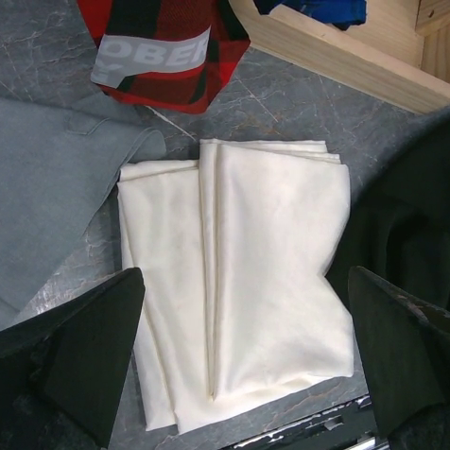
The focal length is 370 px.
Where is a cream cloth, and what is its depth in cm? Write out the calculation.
Pixel: (232, 238)
Opposite edges: (230, 144), (249, 410)
Size in pixels = sqrt((249 - 230)**2 + (410 - 144)**2) = 267 px
Actual size ~ 24.5 cm
Depth = focal length * actual size / size in pixels = 370 * 24.5 / 267 = 34.0 cm
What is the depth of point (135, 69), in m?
0.176
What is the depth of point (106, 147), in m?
0.291
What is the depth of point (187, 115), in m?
0.343
